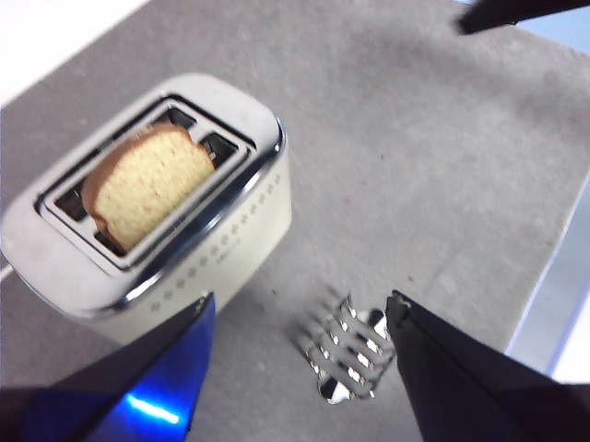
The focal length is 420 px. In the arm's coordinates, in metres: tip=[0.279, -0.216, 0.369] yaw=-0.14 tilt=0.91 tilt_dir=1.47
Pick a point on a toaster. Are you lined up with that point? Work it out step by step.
Toaster: pixel (207, 248)
Going straight down, the gripper lands at: (321, 427)
Gap right in the image: about -0.091 m
Gap up in the image: about 0.123 m
Image right, in the arm's axes = (cos(yaw), sin(yaw)) = (cos(-0.14), sin(-0.14)) = (0.990, -0.140)
Image up, in the arm's axes = (-sin(yaw), cos(yaw)) = (0.140, 0.990)
Move = gap right * image right + gap up * image up = -0.091 * (0.990, -0.140) + 0.123 * (0.140, 0.990) = (-0.073, 0.135) m
New position = tip + move = (0.279, -0.216) + (-0.073, 0.135) = (0.206, -0.081) m
Distance to move = sqrt((-0.073)^2 + 0.135^2) = 0.153 m
Lined up (within 0.02 m)? 0.153 >= 0.02, so no
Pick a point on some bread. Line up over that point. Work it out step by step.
Bread: pixel (144, 179)
Going straight down, the gripper lands at: (321, 427)
Gap right in the image: about -0.131 m
Gap up in the image: about 0.158 m
Image right, in the arm's axes = (cos(yaw), sin(yaw)) = (cos(-0.14), sin(-0.14)) = (0.990, -0.140)
Image up, in the arm's axes = (-sin(yaw), cos(yaw)) = (0.140, 0.990)
Move = gap right * image right + gap up * image up = -0.131 * (0.990, -0.140) + 0.158 * (0.140, 0.990) = (-0.108, 0.175) m
New position = tip + move = (0.279, -0.216) + (-0.108, 0.175) = (0.171, -0.041) m
Distance to move = sqrt((-0.108)^2 + 0.175^2) = 0.206 m
Lined up already (within 0.02 m)? 0.206 >= 0.02, so no
